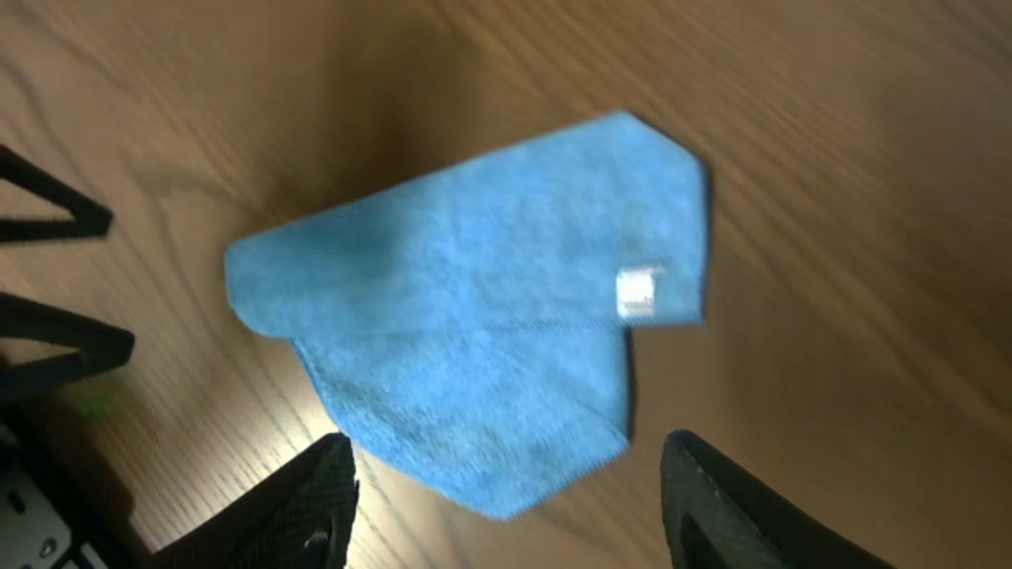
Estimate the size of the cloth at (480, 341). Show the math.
True size ~ 24.7 cm
Endpoints: (321, 398), (706, 262)
Size in pixels = sqrt((706 - 321)**2 + (398 - 262)**2) = 408 px
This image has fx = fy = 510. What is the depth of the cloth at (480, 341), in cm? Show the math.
Depth = focal length * true size / size in pixels = 510 * 24.7 / 408 = 30.9 cm
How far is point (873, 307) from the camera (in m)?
0.292
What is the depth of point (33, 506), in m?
0.300
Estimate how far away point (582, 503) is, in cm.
29.3
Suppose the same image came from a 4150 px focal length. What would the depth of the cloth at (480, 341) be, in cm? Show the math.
Depth = focal length * true size / size in pixels = 4150 * 24.7 / 408 = 251.2 cm
